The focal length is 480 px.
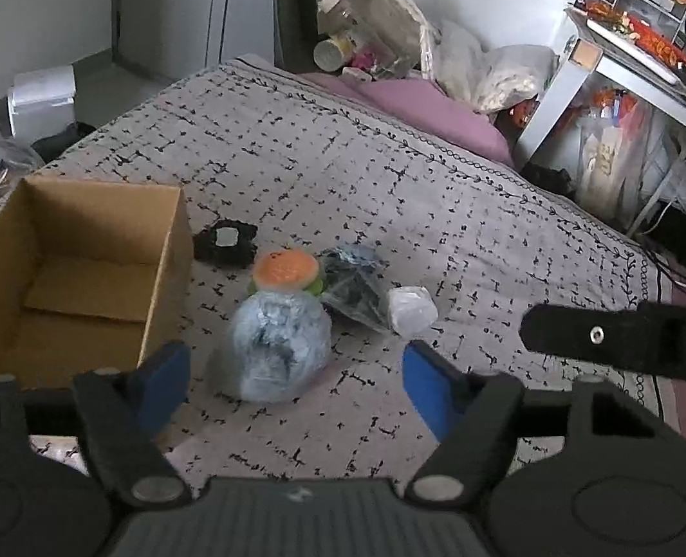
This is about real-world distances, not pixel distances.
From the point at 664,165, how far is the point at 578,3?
47.2 cm

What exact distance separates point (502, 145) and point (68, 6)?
1.381 metres

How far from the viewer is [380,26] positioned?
80.7 centimetres

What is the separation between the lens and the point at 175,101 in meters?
0.592

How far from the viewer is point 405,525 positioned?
5.6cm

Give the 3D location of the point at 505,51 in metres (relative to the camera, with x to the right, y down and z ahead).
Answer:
(0.333, -0.439, 0.837)

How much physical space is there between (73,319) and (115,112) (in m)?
1.195

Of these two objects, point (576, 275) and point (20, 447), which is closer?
point (20, 447)

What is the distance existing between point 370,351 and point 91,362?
9.20 inches

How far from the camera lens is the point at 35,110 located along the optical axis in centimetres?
105.4

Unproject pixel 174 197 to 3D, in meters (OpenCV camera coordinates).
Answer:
(-0.136, -0.065, 0.367)

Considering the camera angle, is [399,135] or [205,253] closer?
[205,253]

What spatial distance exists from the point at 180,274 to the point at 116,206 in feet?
0.277

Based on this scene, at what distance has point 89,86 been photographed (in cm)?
137.2

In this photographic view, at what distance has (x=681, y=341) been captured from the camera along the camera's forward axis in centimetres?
10.7

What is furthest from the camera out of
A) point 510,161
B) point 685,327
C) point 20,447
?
point 510,161

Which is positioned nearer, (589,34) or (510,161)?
(589,34)

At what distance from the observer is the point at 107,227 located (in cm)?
38.3

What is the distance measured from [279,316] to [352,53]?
2.255 ft

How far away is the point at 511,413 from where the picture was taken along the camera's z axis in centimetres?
8.5

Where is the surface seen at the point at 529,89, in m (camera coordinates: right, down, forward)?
(0.326, -0.314, 0.732)

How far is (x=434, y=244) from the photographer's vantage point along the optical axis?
20.64 inches

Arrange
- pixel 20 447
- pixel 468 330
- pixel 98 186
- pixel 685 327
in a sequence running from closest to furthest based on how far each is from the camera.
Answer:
1. pixel 20 447
2. pixel 685 327
3. pixel 98 186
4. pixel 468 330
